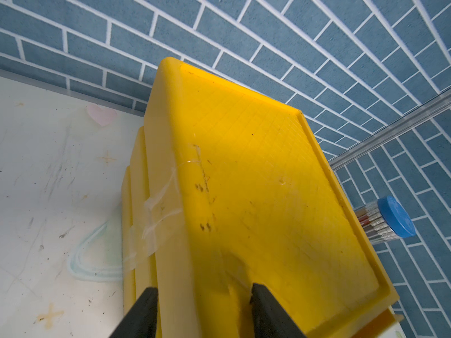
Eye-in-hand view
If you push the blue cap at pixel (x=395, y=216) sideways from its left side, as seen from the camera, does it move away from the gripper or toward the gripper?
away from the gripper
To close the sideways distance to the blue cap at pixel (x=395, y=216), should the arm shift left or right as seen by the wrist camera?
right
